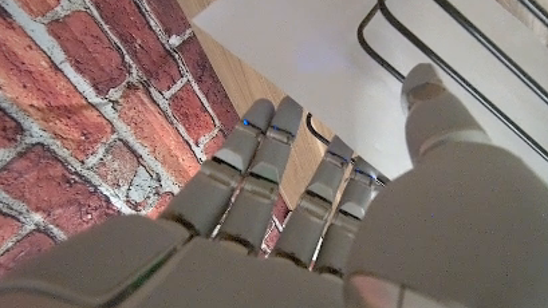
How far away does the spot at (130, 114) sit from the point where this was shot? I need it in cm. I'd say 46.6 centimeters.
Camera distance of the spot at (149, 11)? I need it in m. The spot at (149, 11) sits about 0.491 meters away.
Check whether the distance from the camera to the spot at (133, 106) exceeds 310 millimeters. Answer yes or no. Yes.
